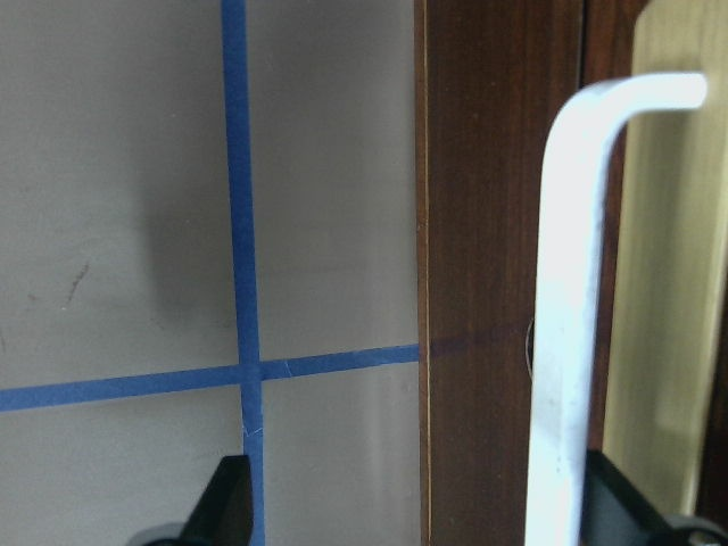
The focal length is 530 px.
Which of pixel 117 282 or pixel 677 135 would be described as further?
pixel 117 282

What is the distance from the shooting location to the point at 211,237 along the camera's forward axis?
9.41 inches

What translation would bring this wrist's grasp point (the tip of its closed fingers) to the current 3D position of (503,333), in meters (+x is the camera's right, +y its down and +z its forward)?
(0.041, -0.034, 0.047)

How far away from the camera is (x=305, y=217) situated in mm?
251

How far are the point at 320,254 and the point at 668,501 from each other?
173mm

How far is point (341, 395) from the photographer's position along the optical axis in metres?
0.278

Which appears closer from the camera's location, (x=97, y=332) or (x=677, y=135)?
(x=677, y=135)

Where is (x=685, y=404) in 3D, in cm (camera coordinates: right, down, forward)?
(7.4, 3.0, 12.3)

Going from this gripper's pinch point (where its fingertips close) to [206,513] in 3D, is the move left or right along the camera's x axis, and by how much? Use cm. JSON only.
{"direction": "left", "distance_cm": 4.7}

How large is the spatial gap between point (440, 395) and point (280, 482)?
97mm

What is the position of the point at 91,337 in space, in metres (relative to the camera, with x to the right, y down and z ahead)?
(-0.121, 0.027, 0.232)

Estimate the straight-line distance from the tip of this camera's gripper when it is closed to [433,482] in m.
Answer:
0.142

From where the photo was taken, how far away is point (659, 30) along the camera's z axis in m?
0.118

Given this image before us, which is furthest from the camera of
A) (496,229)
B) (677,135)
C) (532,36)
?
(496,229)

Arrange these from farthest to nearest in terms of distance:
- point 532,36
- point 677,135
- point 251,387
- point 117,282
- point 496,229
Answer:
point 251,387 > point 117,282 > point 496,229 > point 532,36 > point 677,135

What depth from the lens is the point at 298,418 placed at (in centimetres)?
27.2

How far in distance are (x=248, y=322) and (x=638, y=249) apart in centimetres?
17.7

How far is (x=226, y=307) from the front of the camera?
24.8 centimetres

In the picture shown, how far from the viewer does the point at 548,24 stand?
0.160 metres

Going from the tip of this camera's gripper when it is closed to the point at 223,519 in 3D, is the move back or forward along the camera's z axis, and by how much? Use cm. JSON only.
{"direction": "back", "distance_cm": 4.3}

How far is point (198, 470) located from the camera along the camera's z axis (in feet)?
0.857

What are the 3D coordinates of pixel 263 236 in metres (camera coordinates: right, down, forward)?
(-0.048, -0.018, 0.247)

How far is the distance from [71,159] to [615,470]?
0.729ft

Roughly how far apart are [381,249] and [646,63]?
0.526 ft

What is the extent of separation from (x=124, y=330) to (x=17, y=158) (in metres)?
0.082

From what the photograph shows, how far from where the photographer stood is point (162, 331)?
0.790ft
